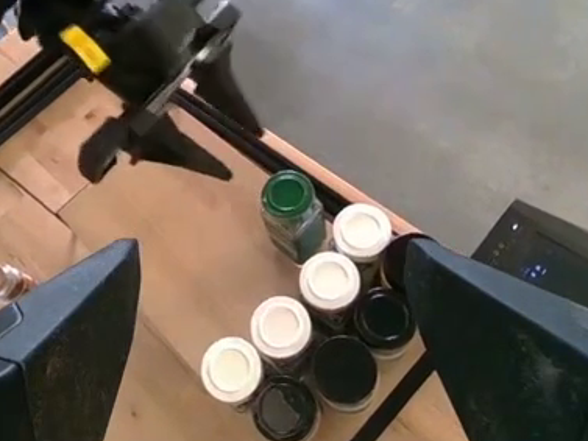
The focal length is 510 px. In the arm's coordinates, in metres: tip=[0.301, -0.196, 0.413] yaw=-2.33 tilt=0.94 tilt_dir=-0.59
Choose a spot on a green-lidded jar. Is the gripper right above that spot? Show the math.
Green-lidded jar: pixel (289, 201)
Spot straight below the gripper: (340, 429)
Offset right in the picture ≈ -0.019 m
Offset up in the picture ≈ 0.160 m
Picture right, in the arm's axes = (cos(yaw), sin(yaw)) = (cos(-2.33), sin(-2.33)) = (-0.688, -0.725)
Picture up, in the arm's axes = (-sin(yaw), cos(yaw)) = (0.725, -0.688)
Move = offset right * picture right + offset up * picture up = -0.019 * (-0.688, -0.725) + 0.160 * (0.725, -0.688) = (0.129, -0.096) m
Target = tip + move = (0.301, -0.196) + (0.129, -0.096) = (0.430, -0.292) m
Distance to move = sqrt(0.129^2 + (-0.096)^2) = 0.161 m
Lined up (within 0.02 m)? 0.161 >= 0.02, so no
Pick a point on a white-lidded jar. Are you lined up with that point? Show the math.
White-lidded jar: pixel (331, 275)
Spot straight below the gripper: (340, 429)
Offset right in the picture ≈ 0.008 m
Offset up in the picture ≈ 0.095 m
Picture right, in the arm's axes = (cos(yaw), sin(yaw)) = (cos(-2.33), sin(-2.33)) = (-0.688, -0.725)
Picture up, in the arm's axes = (-sin(yaw), cos(yaw)) = (0.725, -0.688)
Move = offset right * picture right + offset up * picture up = 0.008 * (-0.688, -0.725) + 0.095 * (0.725, -0.688) = (0.063, -0.071) m
Target = tip + move = (0.301, -0.196) + (0.063, -0.071) = (0.364, -0.267) m
Distance to move = sqrt(0.063^2 + (-0.071)^2) = 0.095 m
Lined up (within 0.02 m)? 0.095 >= 0.02, so no
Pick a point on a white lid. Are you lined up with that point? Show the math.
White lid: pixel (230, 363)
Spot straight below the gripper: (340, 429)
Offset right in the picture ≈ -0.071 m
Offset up in the picture ≈ 0.035 m
Picture right, in the arm's axes = (cos(yaw), sin(yaw)) = (cos(-2.33), sin(-2.33)) = (-0.688, -0.725)
Picture up, in the arm's axes = (-sin(yaw), cos(yaw)) = (0.725, -0.688)
Move = offset right * picture right + offset up * picture up = -0.071 * (-0.688, -0.725) + 0.035 * (0.725, -0.688) = (0.074, 0.027) m
Target = tip + move = (0.301, -0.196) + (0.074, 0.027) = (0.375, -0.169) m
Distance to move = sqrt(0.074^2 + 0.027^2) = 0.079 m
Lined up (within 0.02 m)? 0.079 >= 0.02, so no
